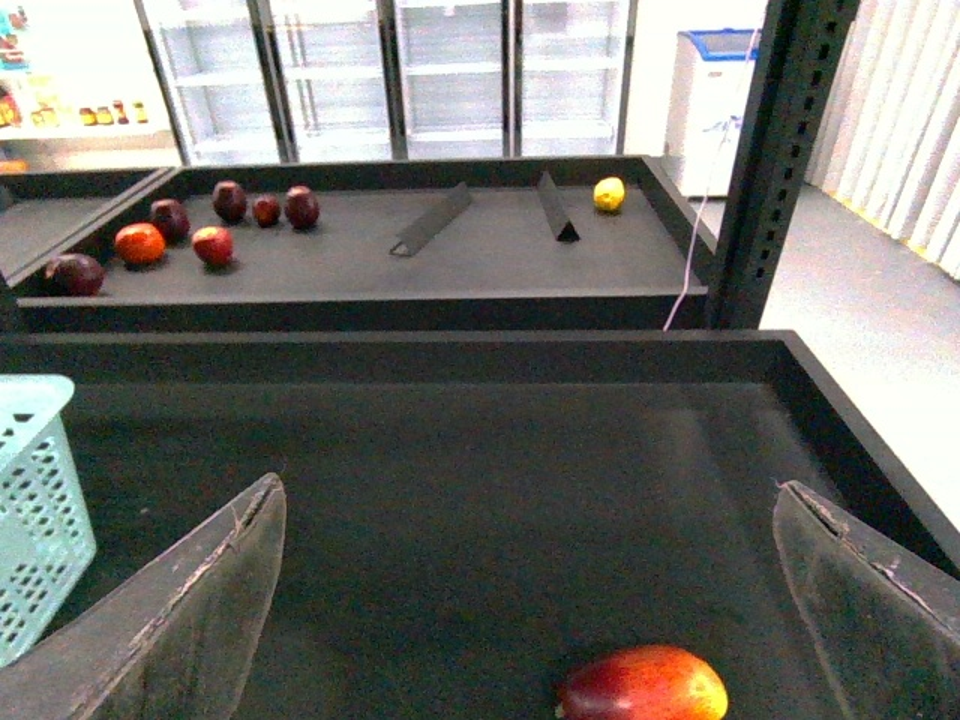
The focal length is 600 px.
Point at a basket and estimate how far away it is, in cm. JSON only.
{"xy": [48, 546], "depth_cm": 49.4}
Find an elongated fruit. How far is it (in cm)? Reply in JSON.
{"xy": [654, 681], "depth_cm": 41.9}
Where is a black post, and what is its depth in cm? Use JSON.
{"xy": [804, 30], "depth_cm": 58.4}
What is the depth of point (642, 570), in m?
0.553
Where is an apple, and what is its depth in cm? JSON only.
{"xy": [212, 243], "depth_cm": 109.1}
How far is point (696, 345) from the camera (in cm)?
76.7
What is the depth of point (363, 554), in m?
0.573
